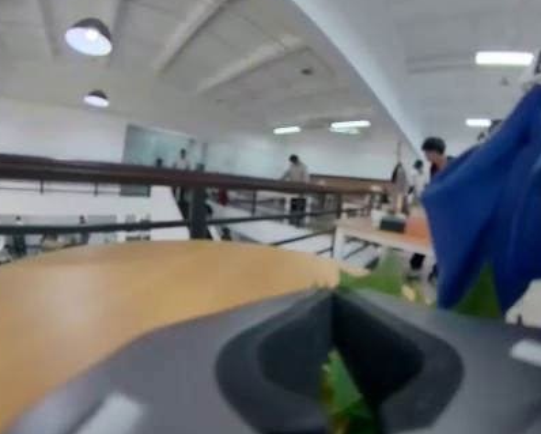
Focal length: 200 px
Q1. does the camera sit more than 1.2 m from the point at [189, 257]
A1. Nope.

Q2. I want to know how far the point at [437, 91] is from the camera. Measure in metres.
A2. 3.04 m.

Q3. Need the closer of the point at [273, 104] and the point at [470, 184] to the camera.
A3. The point at [470, 184].

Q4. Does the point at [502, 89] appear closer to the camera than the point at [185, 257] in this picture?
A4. Nope.

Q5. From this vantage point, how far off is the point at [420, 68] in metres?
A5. 2.50 m.

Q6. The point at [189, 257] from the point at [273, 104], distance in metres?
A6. 6.58 m.

